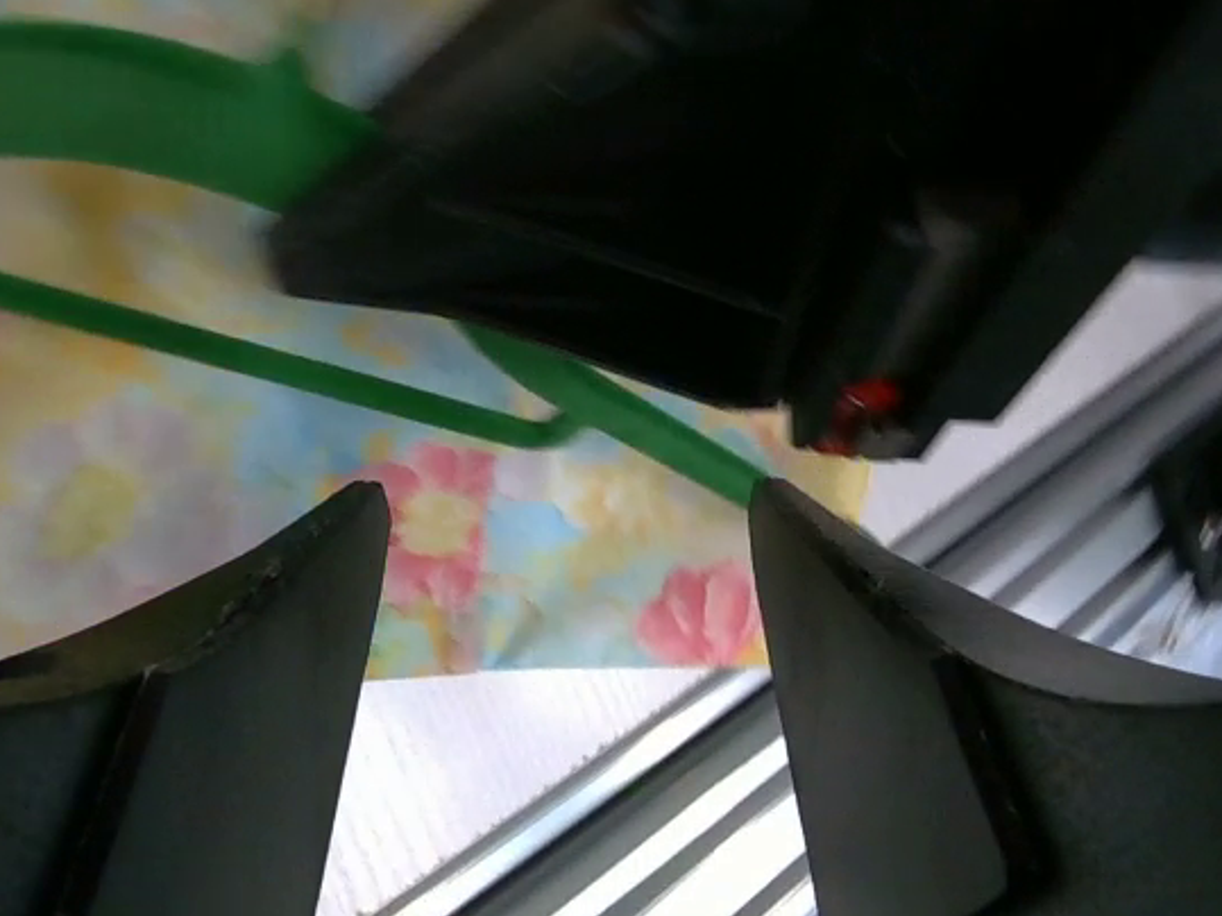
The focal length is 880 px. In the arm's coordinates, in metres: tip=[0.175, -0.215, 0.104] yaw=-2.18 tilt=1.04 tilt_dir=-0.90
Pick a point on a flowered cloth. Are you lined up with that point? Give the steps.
Flowered cloth: at (41, 477)
Where the gripper would land, going straight down: (423, 480)
Error right in the picture: about -0.084 m
Error up in the picture: about 0.002 m
Picture right, in the arm's axes = (cos(yaw), sin(yaw)) = (cos(-2.18), sin(-2.18)) = (-0.572, -0.820)
Picture up, in the arm's axes = (-sin(yaw), cos(yaw)) = (0.820, -0.572)
Move = error right * picture right + error up * picture up = -0.084 * (-0.572, -0.820) + 0.002 * (0.820, -0.572) = (0.050, 0.068) m
New position = tip + move = (0.175, -0.215) + (0.050, 0.068) = (0.225, -0.147) m
Distance to move = sqrt(0.050^2 + 0.068^2) = 0.084 m
Lined up (within 0.02 m)? 0.084 >= 0.02, so no
